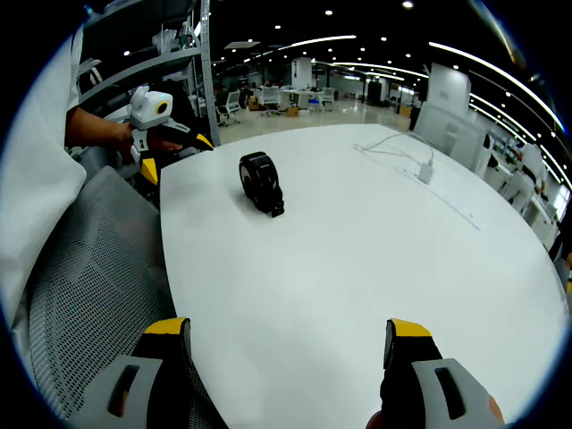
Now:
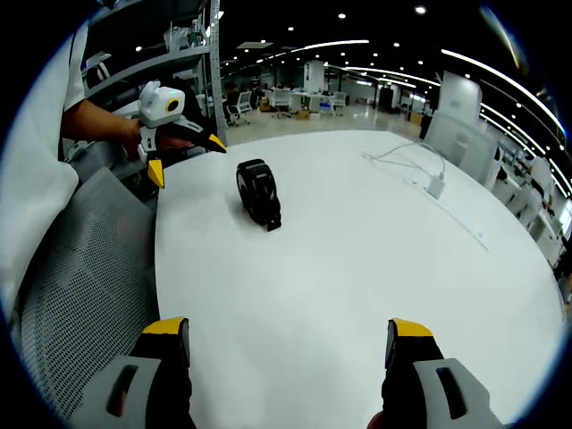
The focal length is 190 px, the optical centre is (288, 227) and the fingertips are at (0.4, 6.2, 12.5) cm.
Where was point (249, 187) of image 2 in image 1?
[253, 177]
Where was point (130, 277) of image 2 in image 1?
[139, 273]
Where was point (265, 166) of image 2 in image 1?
[267, 158]
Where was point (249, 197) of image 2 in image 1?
[253, 186]
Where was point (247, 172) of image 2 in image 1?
[250, 164]
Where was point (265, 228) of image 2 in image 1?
[270, 215]
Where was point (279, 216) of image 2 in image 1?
[282, 203]
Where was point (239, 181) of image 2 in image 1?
[243, 173]
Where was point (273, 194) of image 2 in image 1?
[275, 183]
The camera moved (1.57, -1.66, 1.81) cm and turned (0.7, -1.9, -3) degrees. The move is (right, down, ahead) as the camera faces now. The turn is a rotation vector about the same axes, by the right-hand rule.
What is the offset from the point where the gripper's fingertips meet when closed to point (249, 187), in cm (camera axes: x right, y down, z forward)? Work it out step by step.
Match in image 1: (253, 177)
Lens distortion: small
Corrected for the turn = (253, 177) rotated by (-0.7, 1.9, 3) degrees = (262, 178)
Disparity in x = 262 - 249 = 13 px
Pixels from centre = 262 - 288 = -26 px
Depth = (focal length * move right - pixels from centre * move ahead) / disparity = (190 * 1.57 - (-26) * 1.81) / 13 = (298.3 - (-47.06)) / 13 = 345.36 / 13 = 26.6 cm
Right of the camera ≈ -5.6 cm
Down from the camera ≈ -5.8 cm
Offset = (right, down, depth) - fingertips = (-5.6, -5.8, 26.6) - (0.4, 6.2, 12.5) = (-6.0, -12.0, 14.1) cm
If I closed now, would that point be between the fingertips? no
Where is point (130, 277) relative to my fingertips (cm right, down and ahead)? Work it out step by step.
Match in image 1: (139, 273)
Lens distortion: too large to triangulate
Estimated depth ≈ 19.7 cm
Right of the camera ≈ -22.8 cm
Down from the camera ≈ 7.3 cm
Offset = (right, down, depth) - fingertips = (-22.8, 7.3, 19.7) - (0.4, 6.2, 12.5) = (-23.2, 1.1, 7.2) cm
If I closed now, would that point be between the fingertips? no
